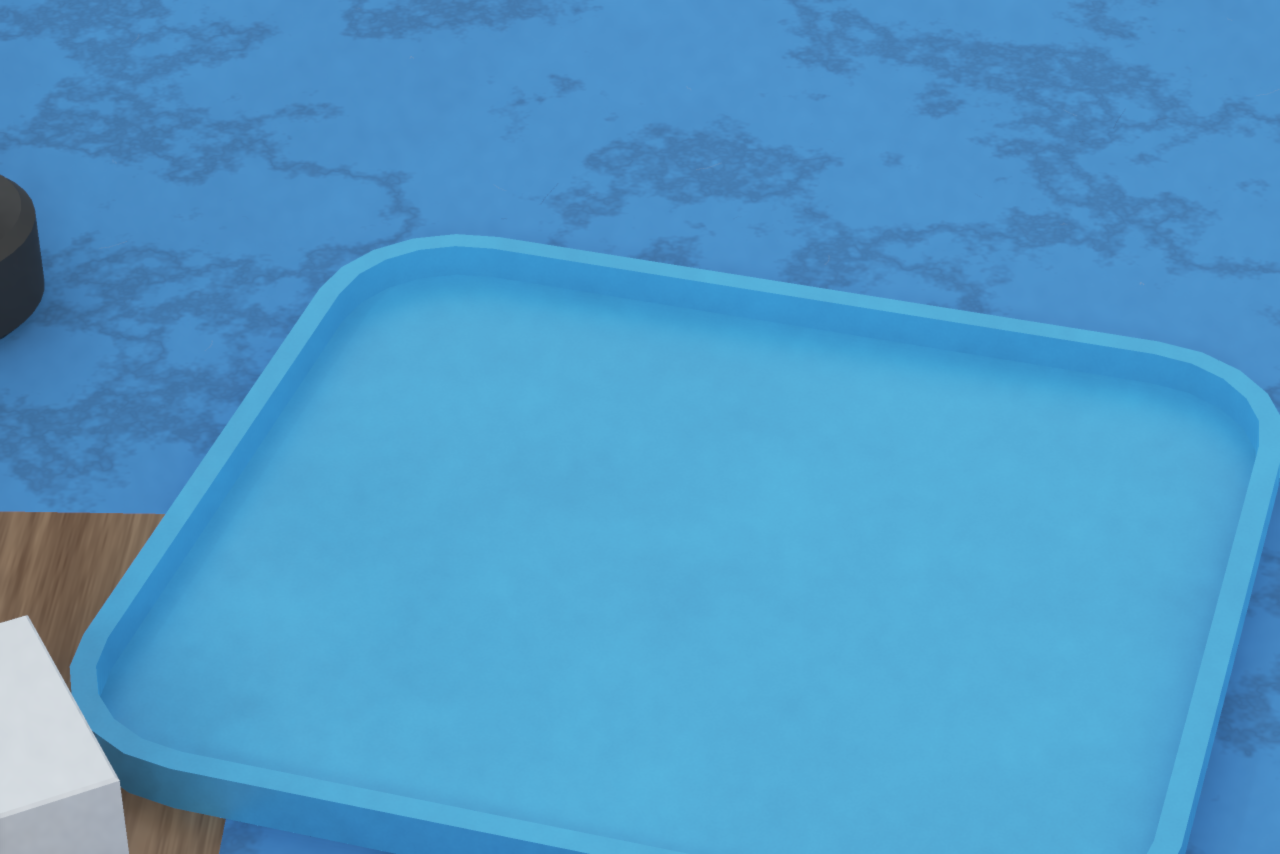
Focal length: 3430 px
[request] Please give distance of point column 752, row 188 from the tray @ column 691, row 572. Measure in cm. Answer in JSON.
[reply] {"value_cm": 21.7}
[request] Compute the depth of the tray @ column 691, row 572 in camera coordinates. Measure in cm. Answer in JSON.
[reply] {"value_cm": 99.6}
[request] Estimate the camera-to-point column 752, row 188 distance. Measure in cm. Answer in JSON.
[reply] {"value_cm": 117.2}
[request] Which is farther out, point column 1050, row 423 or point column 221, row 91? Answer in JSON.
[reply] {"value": "point column 221, row 91"}
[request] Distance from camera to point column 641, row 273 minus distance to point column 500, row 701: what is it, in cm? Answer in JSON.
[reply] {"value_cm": 15.5}
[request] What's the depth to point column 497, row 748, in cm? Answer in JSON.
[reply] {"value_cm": 93.4}
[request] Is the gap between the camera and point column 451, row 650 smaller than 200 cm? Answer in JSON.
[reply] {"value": true}
